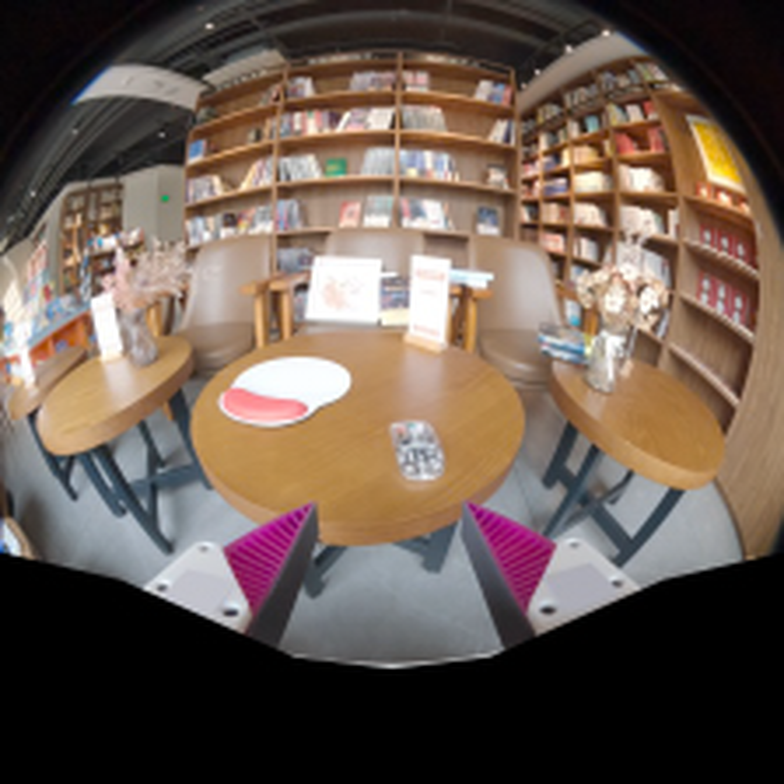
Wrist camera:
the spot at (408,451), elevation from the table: 0.7 in.
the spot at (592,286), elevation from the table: 9.0 in.
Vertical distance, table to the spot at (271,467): 0.0 in.
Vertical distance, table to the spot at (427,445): 0.8 in.
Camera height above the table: 10.9 in.
